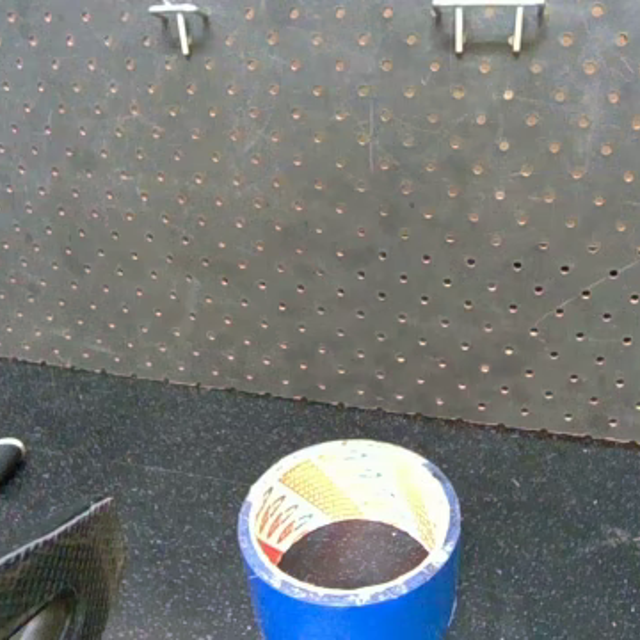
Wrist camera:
1. Within the frame, could more equal-width items be lined up side by side to the left of the pegboard at (603, 237) than to its right?
Yes
2. Gust hitting the pegboard at (603, 237) on its centre-facing side: would it move right or left in the photo?
Right
